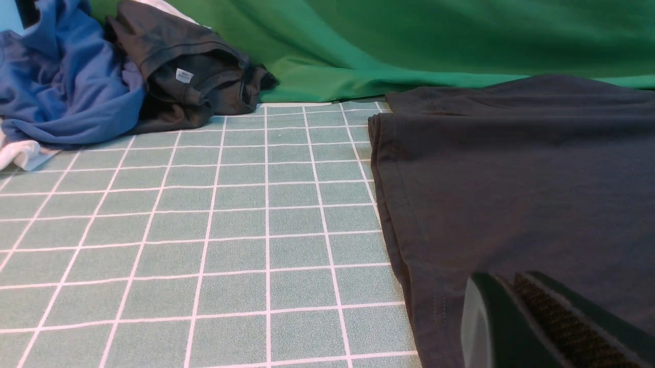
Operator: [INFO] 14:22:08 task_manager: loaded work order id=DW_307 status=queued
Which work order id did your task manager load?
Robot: DW_307
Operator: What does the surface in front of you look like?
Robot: It is a flat surface with a pale grid of lines on a muted green background.
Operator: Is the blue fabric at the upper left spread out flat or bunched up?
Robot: Bunched up
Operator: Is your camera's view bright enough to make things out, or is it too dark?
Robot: Bright enough
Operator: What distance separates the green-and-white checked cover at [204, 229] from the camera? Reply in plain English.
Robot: Looks like 0.366 m.
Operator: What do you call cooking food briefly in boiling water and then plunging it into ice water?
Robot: Blanching
